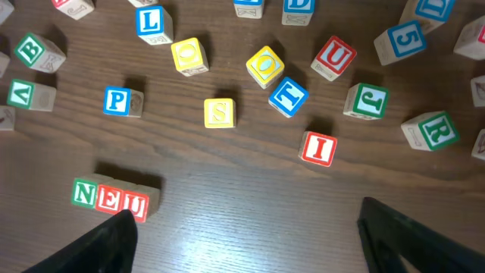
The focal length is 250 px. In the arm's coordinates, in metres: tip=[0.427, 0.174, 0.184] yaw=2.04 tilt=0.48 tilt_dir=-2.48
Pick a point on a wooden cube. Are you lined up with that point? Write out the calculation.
Wooden cube: at (38, 52)
Where the gripper would land: (257, 172)
Error right in the image ~ -0.248 m
Error up in the image ~ 0.135 m
Image right, in the arm's axes = (cos(yaw), sin(yaw)) = (cos(2.04), sin(2.04)) = (-0.452, 0.892)
Image up, in the arm's axes = (-sin(yaw), cos(yaw)) = (-0.892, -0.452)
Move = error right * image right + error up * image up = -0.248 * (-0.452, 0.892) + 0.135 * (-0.892, -0.452) = (-0.008, -0.282) m
New position = tip + move = (0.427, 0.174) + (-0.008, -0.282) = (0.419, -0.108) m
Distance to move = sqrt((-0.008)**2 + (-0.282)**2) = 0.282 m
Lined up (within 0.02 m)? 0.282 >= 0.02, so no
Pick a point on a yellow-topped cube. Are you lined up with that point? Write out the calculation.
Yellow-topped cube: at (187, 49)
Where the gripper would land: (257, 172)
Error right in the image ~ -0.073 m
Error up in the image ~ 0.131 m
Image right, in the arm's axes = (cos(yaw), sin(yaw)) = (cos(2.04), sin(2.04)) = (-0.452, 0.892)
Image up, in the arm's axes = (-sin(yaw), cos(yaw)) = (-0.892, -0.452)
Move = error right * image right + error up * image up = -0.073 * (-0.452, 0.892) + 0.131 * (-0.892, -0.452) = (-0.084, -0.124) m
New position = tip + move = (0.427, 0.174) + (-0.084, -0.124) = (0.343, 0.050) m
Distance to move = sqrt((-0.084)**2 + (-0.124)**2) = 0.150 m
Lined up (within 0.02 m)? 0.150 >= 0.02, so no
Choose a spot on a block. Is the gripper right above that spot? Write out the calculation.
Block: at (336, 56)
Where the gripper would land: (257, 172)
Error right in the image ~ 0.079 m
Error up in the image ~ 0.120 m
Image right, in the arm's axes = (cos(yaw), sin(yaw)) = (cos(2.04), sin(2.04)) = (-0.452, 0.892)
Image up, in the arm's axes = (-sin(yaw), cos(yaw)) = (-0.892, -0.452)
Move = error right * image right + error up * image up = 0.079 * (-0.452, 0.892) + 0.120 * (-0.892, -0.452) = (-0.143, 0.016) m
New position = tip + move = (0.427, 0.174) + (-0.143, 0.016) = (0.284, 0.190) m
Distance to move = sqrt((-0.143)**2 + 0.016**2) = 0.144 m
Lined up (within 0.02 m)? 0.144 >= 0.02, so no
